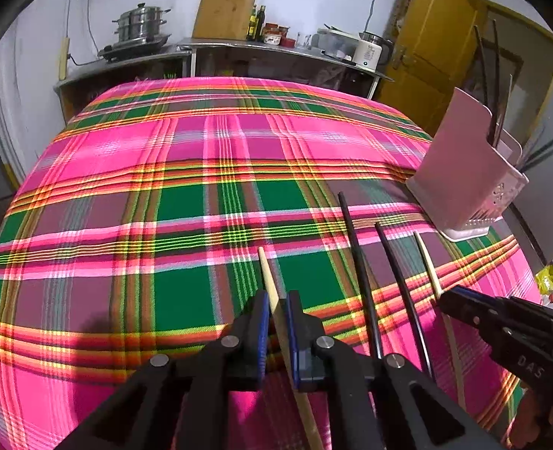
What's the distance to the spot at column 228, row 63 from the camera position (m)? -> 1.106 m from the camera.
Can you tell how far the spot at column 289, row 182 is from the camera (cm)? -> 19.7 cm.
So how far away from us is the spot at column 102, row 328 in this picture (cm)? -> Somewhere near 9.2 cm.
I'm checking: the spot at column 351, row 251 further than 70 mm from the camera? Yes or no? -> yes
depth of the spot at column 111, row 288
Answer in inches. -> The camera is 4.3 in from the spot at column 111, row 288.
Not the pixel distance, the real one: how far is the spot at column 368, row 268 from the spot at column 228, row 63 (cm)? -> 142.8 cm
